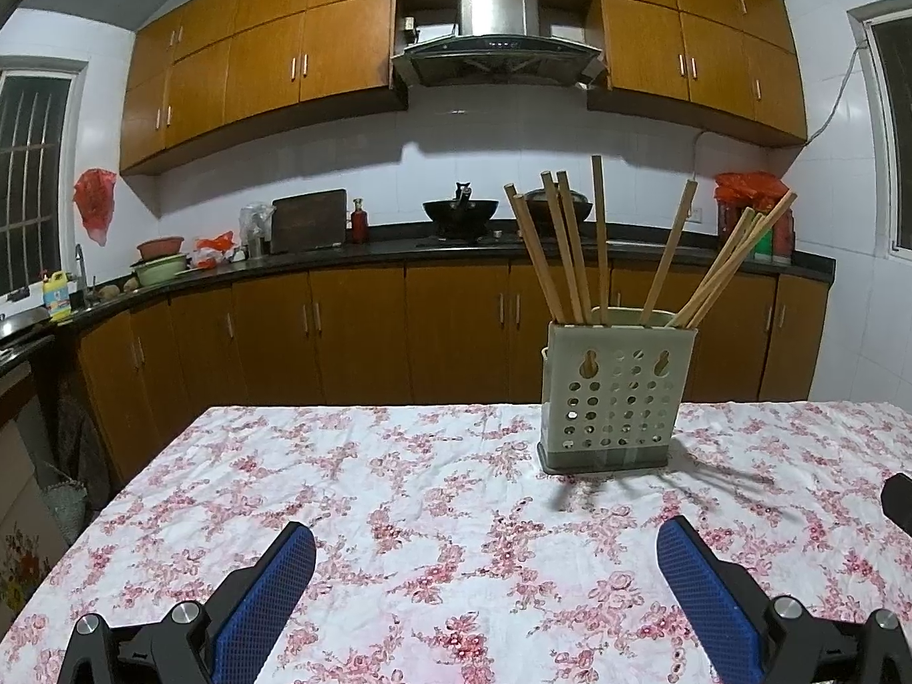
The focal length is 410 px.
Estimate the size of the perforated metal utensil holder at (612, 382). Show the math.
Physical size ≈ 15.7 cm
Edge pixels: (612, 470), (621, 308)
Size in pixels = √((621 - 612)² + (470 - 308)²) = 162 px
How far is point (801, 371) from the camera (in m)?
1.59
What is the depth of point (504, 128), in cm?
168.7
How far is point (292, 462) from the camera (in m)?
0.39
